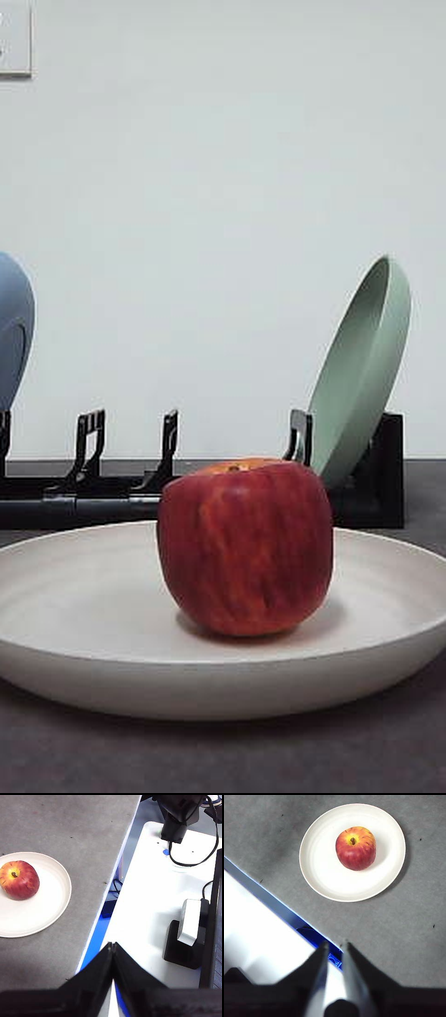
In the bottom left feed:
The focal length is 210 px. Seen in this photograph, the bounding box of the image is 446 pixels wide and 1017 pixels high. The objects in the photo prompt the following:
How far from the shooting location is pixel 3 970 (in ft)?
1.218

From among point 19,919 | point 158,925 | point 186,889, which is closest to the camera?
point 19,919

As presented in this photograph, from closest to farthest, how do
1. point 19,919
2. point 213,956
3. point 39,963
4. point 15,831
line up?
point 213,956 → point 39,963 → point 19,919 → point 15,831

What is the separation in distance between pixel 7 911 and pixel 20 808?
0.316 metres

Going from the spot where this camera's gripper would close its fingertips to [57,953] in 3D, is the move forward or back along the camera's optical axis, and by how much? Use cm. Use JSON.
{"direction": "forward", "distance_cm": 26.9}

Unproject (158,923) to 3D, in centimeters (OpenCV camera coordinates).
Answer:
(10.2, 3.8, 44.4)

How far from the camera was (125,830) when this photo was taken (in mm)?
563

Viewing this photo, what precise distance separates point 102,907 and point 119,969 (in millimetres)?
376

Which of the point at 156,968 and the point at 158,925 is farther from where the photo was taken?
the point at 158,925

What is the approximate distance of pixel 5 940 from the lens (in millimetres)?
397

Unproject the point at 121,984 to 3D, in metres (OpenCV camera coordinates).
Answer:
(0.005, 0.033, 0.090)

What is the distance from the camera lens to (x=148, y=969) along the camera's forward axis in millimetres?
401

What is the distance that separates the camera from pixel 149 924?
0.443 m

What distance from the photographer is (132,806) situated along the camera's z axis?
0.613m

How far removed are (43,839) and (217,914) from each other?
0.430m

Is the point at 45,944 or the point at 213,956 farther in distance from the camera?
the point at 45,944

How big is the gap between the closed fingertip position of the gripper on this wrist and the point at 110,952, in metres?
0.012

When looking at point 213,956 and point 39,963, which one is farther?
point 39,963

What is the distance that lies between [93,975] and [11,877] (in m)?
0.370

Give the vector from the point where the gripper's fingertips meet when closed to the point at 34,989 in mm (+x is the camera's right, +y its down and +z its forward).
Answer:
(-132, 111, 236)

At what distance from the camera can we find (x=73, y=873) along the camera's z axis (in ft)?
1.589

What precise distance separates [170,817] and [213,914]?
279 mm

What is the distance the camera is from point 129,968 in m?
0.093

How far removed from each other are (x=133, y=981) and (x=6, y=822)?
589 millimetres

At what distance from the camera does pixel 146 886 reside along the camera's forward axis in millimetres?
485

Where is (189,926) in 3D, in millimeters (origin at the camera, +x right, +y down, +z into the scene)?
(125, 32, 334)

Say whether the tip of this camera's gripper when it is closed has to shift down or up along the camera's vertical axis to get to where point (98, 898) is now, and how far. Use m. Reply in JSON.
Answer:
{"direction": "up", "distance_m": 0.045}
